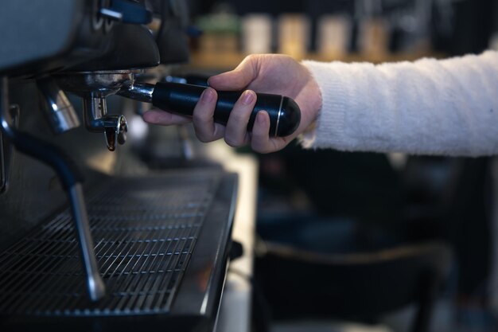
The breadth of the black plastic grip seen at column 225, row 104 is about 2.6 cm.
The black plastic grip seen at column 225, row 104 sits 67.2 cm from the camera.
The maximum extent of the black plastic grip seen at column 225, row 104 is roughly 12.0 cm.
